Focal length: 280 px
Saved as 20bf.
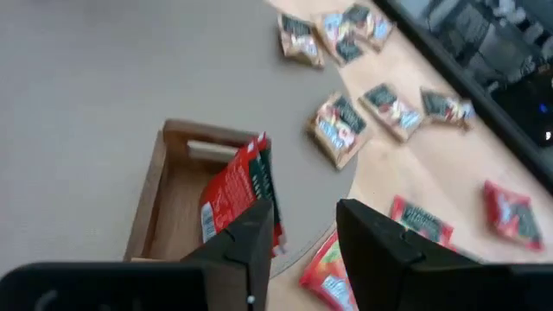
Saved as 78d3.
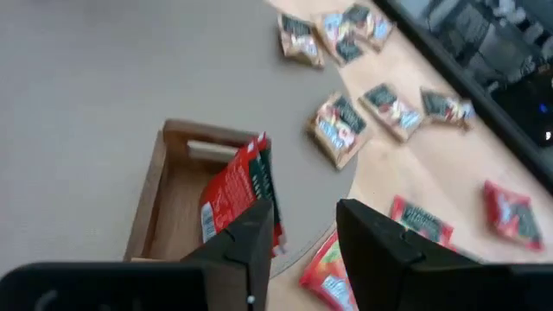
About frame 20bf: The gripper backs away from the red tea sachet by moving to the left.
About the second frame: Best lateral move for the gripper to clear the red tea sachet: left.
